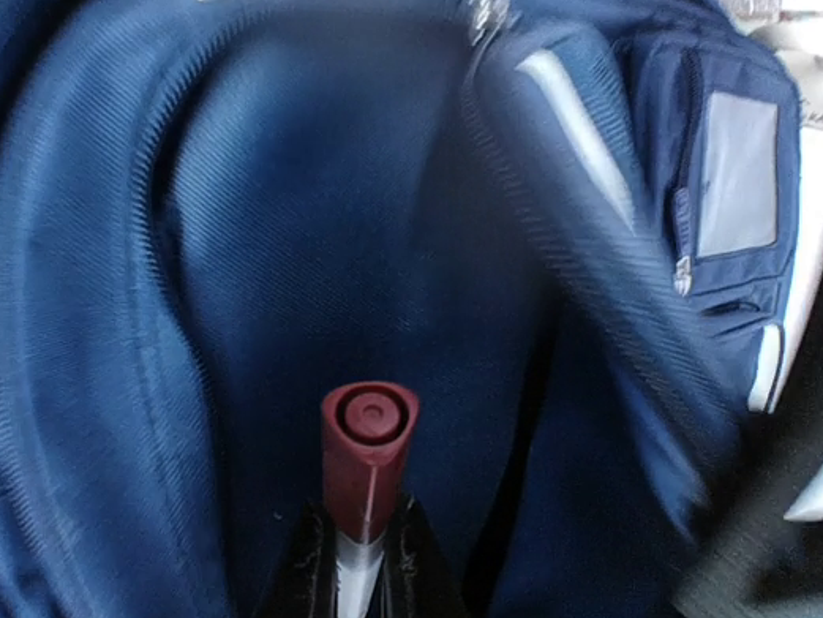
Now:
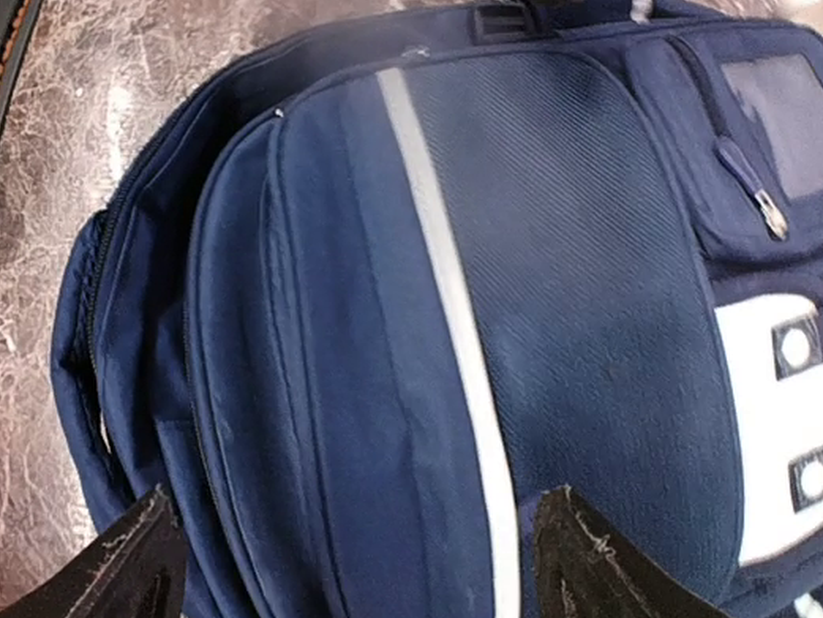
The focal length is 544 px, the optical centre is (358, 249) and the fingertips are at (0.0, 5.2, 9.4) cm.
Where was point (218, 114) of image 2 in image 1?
out of view
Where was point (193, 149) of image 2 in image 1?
[15, 46]
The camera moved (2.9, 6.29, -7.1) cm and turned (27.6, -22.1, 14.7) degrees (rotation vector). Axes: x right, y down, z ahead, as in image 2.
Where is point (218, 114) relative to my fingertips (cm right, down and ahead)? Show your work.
In image 1: out of view, so can't triangulate
Estimated depth ≈ 20.7 cm
Right of the camera ≈ -5.5 cm
Down from the camera ≈ -5.4 cm
From the fingertips = (right, down, depth) - fingertips = (-5.5, -5.4, 20.7) - (0.0, 5.2, 9.4) = (-5.5, -10.6, 11.3) cm
Between the fingers? no
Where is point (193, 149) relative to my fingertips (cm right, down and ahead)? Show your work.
In image 1: (15, 46)
Lens distortion: significant, but it mostly cancels in the depth
Corrected for the turn = (15, 46) rotated by (-27.6, 22.1, -14.7) degrees = (265, 380)
Parallax in y = 380 - 149 = 231 px
Pixels from centre = 380 - 249 = 131 px
Depth = (focal length · move down - pixels from centre · move ahead) / parallax = (544 · 6.29 - 131 · (-7.1)) / 231 = (3421.76 - (-930.1)) / 231 = 4351.86 / 231 = 18.8 cm
Right of the camera ≈ -5.9 cm
Down from the camera ≈ -3.6 cm
From the fingertips = (right, down, depth) - fingertips = (-5.9, -3.6, 18.8) - (0.0, 5.2, 9.4) = (-5.9, -8.8, 9.4) cm
Between the fingers? no
